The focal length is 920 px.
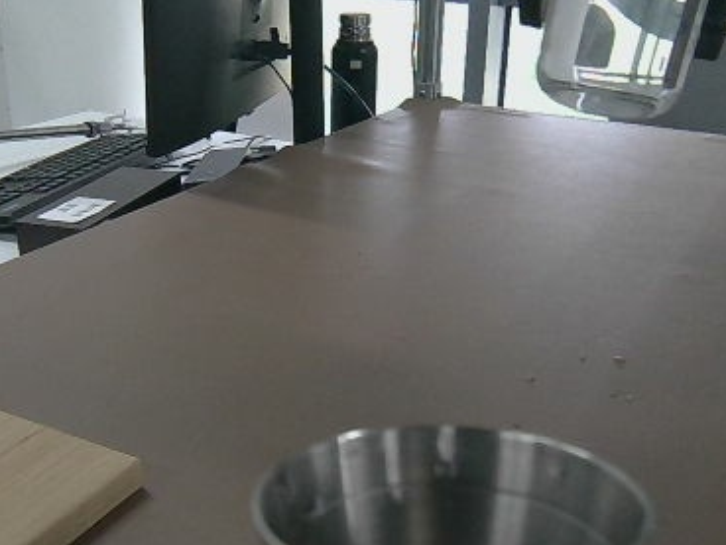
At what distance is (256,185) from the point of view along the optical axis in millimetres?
969

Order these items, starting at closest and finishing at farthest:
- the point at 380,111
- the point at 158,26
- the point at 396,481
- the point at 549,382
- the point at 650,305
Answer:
the point at 396,481 → the point at 549,382 → the point at 650,305 → the point at 158,26 → the point at 380,111

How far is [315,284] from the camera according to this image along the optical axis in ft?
2.370

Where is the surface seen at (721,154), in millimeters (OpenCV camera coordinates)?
(442, -145, 1139)

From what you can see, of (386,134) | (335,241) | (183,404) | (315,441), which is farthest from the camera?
(386,134)

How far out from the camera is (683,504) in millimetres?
459

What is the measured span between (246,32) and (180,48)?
19.6 centimetres

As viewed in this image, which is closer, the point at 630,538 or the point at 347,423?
the point at 630,538

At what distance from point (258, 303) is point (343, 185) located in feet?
1.049

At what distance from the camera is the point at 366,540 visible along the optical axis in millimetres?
125

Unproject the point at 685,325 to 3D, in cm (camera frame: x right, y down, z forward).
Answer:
(23.3, 3.9, 66.1)

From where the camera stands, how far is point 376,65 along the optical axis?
4.539 feet

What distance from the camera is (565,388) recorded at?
570mm

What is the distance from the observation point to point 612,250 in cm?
80.4

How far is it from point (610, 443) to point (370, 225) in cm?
39.8

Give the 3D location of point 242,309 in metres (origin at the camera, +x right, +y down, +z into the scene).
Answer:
(-0.088, 0.028, 0.671)

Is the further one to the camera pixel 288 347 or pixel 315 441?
pixel 288 347

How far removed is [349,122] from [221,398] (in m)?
0.869

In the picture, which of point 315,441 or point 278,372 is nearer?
point 315,441

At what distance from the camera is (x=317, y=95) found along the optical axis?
116.7cm

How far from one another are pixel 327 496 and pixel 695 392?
19.63 inches

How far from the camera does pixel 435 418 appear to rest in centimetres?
53.2

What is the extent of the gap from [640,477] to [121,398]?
0.989 feet
